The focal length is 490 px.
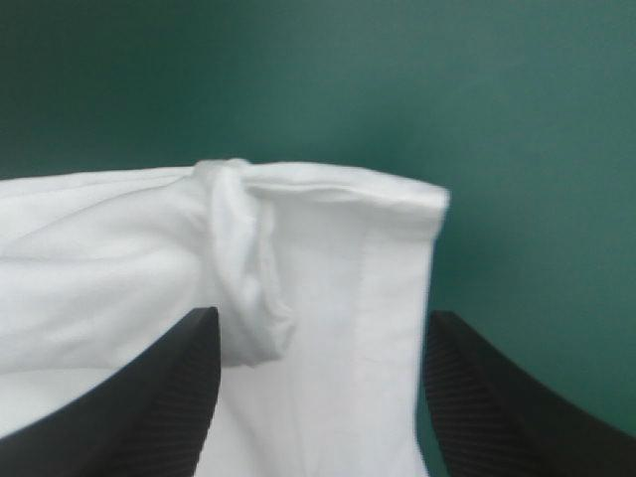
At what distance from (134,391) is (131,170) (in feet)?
0.39

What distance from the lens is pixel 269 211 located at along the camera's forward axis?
169 mm

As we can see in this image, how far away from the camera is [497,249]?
0.17m

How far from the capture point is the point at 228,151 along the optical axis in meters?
0.18

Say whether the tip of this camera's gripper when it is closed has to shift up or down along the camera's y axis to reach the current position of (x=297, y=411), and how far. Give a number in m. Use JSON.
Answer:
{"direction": "down", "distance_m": 0.043}

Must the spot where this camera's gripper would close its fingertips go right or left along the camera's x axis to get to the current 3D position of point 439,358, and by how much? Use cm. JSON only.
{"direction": "right", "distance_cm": 2.6}

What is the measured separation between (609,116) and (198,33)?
14.0 centimetres

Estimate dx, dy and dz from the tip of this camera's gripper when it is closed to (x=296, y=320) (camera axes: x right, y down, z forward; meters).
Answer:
(-0.009, 0.006, 0.058)

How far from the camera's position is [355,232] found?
172 millimetres

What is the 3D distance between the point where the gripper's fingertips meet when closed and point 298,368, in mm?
67

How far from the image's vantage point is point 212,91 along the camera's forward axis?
176 mm

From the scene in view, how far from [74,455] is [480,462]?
65mm

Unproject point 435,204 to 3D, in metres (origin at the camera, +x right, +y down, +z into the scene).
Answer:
(0.040, -0.004, 0.165)

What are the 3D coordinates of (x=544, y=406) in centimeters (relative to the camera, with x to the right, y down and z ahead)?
(3.6, 3.0, 7.8)

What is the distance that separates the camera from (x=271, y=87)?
0.17 meters

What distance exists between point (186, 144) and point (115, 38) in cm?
4.5

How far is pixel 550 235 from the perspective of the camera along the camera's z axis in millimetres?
169

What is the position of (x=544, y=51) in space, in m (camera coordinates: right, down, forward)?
(0.072, -0.052, 0.158)

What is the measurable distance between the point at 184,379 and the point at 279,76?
0.11 m

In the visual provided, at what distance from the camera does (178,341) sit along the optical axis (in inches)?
3.88

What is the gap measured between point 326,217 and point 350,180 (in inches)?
0.65

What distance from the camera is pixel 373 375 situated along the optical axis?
0.18 metres
